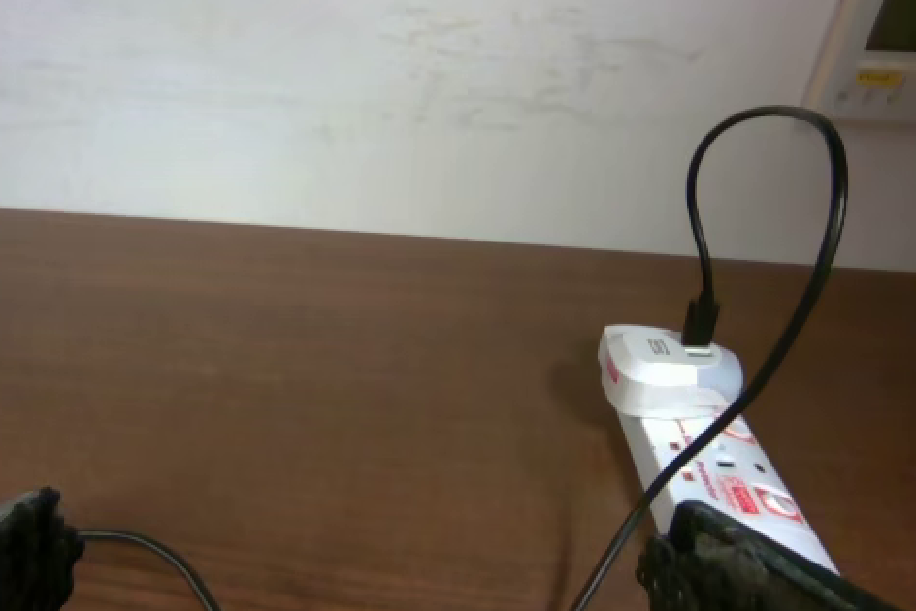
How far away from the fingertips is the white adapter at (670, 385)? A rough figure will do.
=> The white adapter at (670, 385) is 0.30 m away.
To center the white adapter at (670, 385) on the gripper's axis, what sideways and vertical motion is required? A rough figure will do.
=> It's 0.16 m right and 0.11 m down in the gripper's frame.
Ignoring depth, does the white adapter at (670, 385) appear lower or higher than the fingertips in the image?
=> In the image, the white adapter at (670, 385) appears higher than the fingertips.
